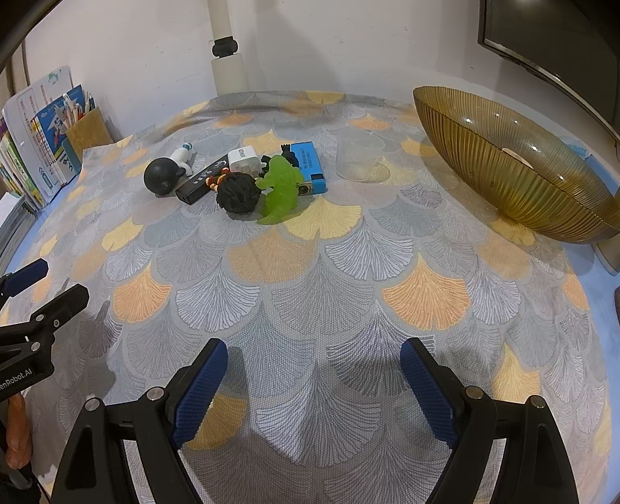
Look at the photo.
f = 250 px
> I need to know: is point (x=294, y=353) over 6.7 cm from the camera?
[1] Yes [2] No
[1] Yes
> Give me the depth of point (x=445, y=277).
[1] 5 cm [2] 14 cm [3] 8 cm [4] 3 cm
[2] 14 cm
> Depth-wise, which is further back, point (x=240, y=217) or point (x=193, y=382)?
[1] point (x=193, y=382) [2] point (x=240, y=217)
[2] point (x=240, y=217)
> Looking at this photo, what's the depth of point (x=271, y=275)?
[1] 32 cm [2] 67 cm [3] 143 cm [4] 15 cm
[4] 15 cm
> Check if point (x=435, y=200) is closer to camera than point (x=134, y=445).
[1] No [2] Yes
[1] No
